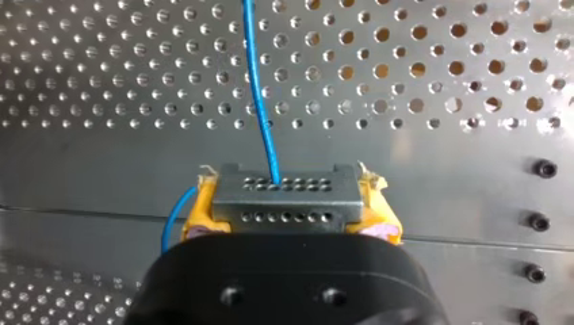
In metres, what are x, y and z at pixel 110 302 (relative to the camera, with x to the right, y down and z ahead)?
(-0.146, 0.106, 0.336)

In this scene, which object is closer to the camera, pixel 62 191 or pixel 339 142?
pixel 339 142

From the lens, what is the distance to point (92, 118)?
0.308 meters

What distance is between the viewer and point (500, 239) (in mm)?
243

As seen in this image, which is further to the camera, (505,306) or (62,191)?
(62,191)

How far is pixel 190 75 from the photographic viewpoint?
0.279m

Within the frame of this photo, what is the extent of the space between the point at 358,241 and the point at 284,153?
0.609 feet

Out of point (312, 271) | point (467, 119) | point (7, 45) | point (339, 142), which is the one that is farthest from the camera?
point (7, 45)

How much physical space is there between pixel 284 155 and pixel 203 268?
0.634 ft

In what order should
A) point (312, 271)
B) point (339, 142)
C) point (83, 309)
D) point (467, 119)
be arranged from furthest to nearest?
point (83, 309)
point (339, 142)
point (467, 119)
point (312, 271)

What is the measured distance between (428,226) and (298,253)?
190mm

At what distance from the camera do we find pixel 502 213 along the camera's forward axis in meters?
0.240

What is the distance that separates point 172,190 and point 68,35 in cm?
13.7

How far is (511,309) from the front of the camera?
0.816ft

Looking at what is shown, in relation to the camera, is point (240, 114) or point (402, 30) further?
point (240, 114)

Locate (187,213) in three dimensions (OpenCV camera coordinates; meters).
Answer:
(-0.074, 0.029, 0.299)

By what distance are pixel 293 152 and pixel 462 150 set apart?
103 millimetres

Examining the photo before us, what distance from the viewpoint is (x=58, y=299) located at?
351 millimetres

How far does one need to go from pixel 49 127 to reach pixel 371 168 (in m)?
0.250

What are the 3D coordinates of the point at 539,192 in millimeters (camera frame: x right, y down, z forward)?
(142, 11, 232)

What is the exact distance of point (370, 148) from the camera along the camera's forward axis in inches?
10.01

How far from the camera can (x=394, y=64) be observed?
0.791 ft

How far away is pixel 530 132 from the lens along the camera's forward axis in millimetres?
228
